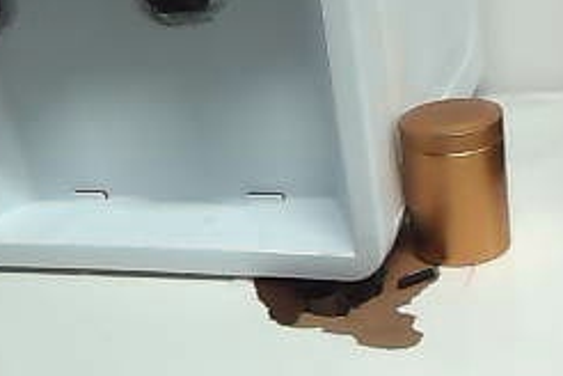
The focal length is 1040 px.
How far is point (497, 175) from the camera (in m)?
0.46
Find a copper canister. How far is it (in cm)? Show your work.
Position in the image: (454, 182)
Edge pixels: (449, 99), (459, 264)
Apparent span = sqrt((459 - 449)^2 + (264 - 99)^2) = 165 px
Actual span ≈ 7.4 cm
Distance = focal length * actual span / apparent span = 1040 * 7.4 / 165 = 46.6 cm
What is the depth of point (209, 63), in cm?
48.2
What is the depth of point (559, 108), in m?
0.61
